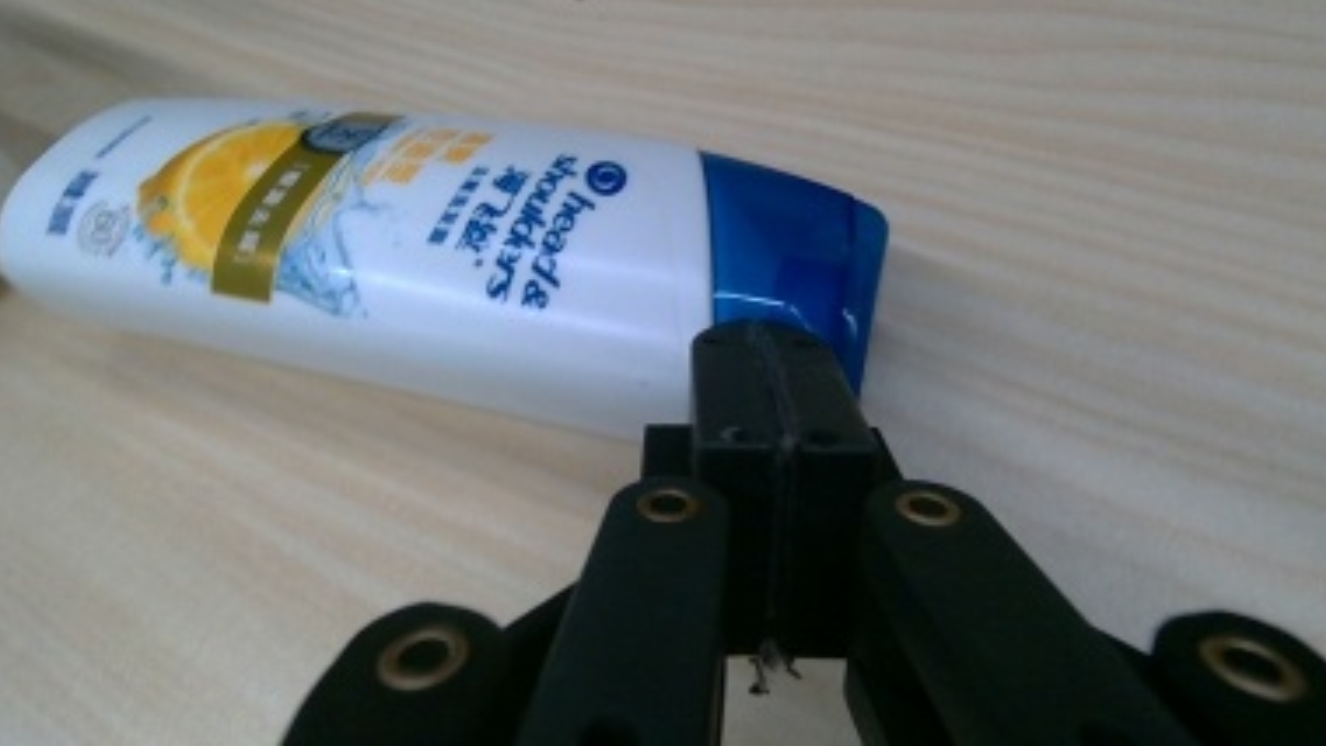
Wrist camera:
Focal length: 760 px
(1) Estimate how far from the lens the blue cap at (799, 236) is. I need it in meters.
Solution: About 0.120 meters.
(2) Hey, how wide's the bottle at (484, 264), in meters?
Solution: 0.049 meters or so.
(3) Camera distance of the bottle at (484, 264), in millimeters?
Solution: The camera is 122 millimeters from the bottle at (484, 264).
